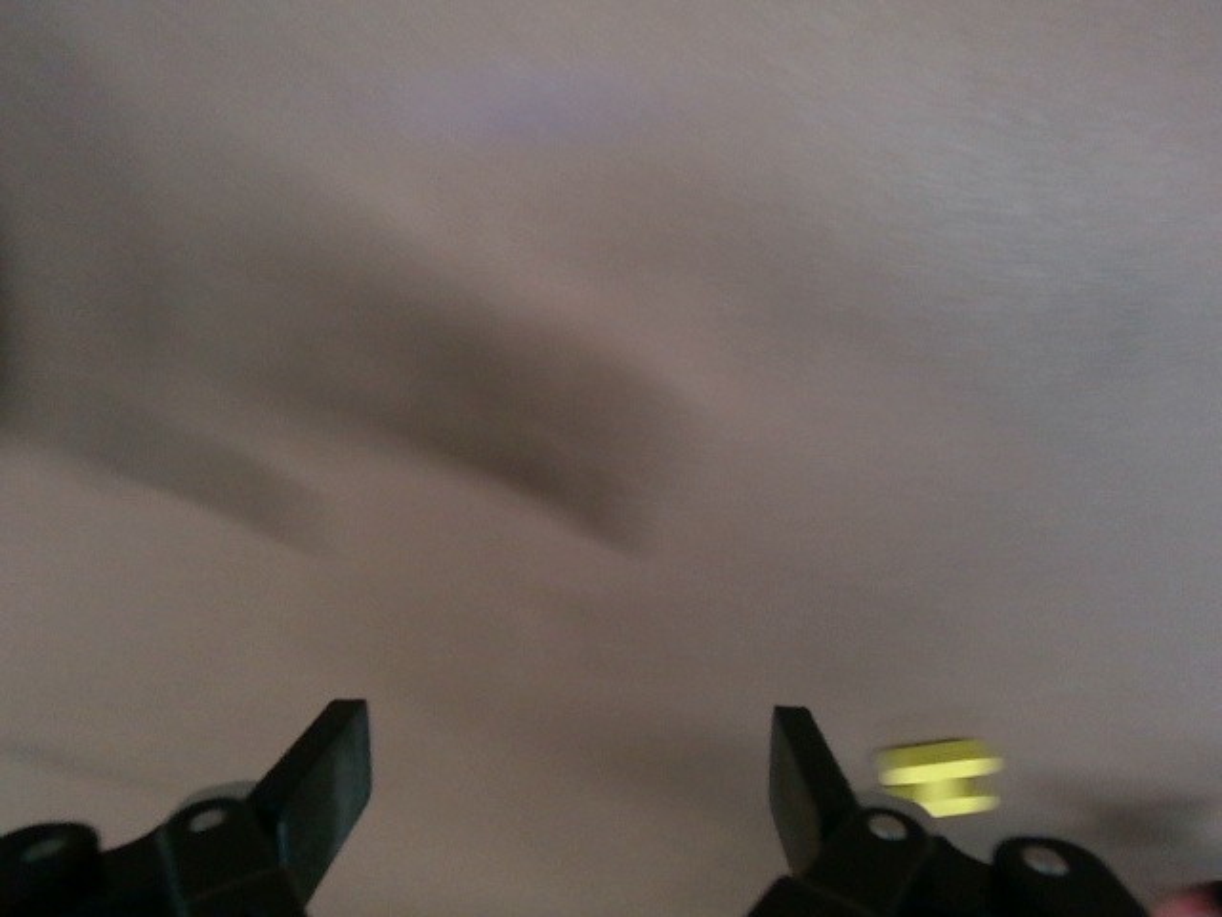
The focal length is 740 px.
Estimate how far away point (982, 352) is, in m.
0.18
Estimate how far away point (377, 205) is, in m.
0.16
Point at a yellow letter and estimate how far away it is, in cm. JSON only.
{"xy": [940, 774], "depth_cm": 24.8}
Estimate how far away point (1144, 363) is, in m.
0.18
